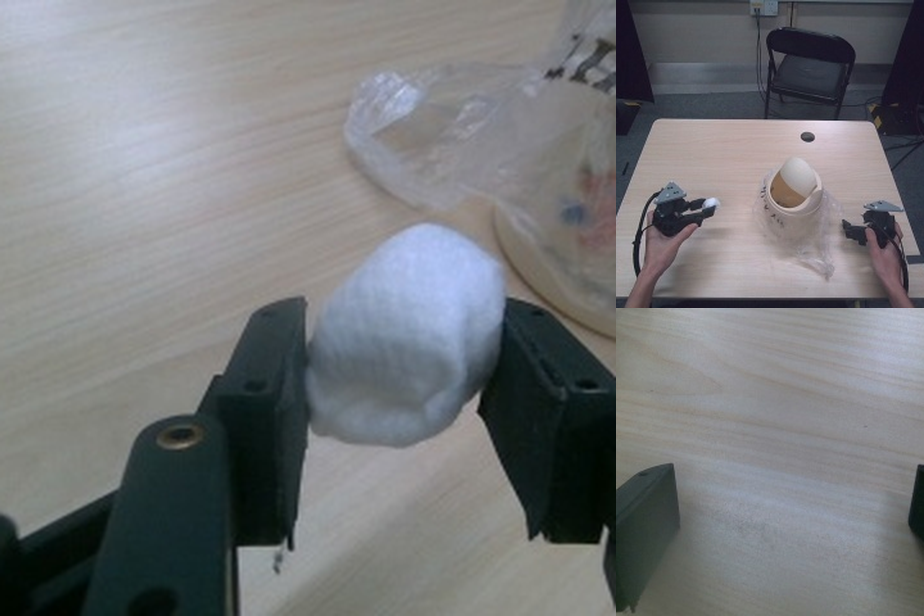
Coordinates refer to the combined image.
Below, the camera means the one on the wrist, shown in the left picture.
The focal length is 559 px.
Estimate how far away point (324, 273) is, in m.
0.246
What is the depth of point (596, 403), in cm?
7.3
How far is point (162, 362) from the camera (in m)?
0.206
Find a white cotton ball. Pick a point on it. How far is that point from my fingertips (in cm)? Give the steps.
Where the fingertips would meet: at (392, 344), depth ≈ 11.4 cm
White cotton ball: at (408, 337), depth ≈ 8.7 cm
Forward = object depth − fingertip depth = 8.7 − 11.4 = -2.7 cm
Right of the fingertips ≈ 0.1 cm
Down from the fingertips ≈ -0.3 cm
Distance = √(forward² + right² + down²) = √((-2.7)² + 0.1² + (-0.3)²) = 2.7 cm
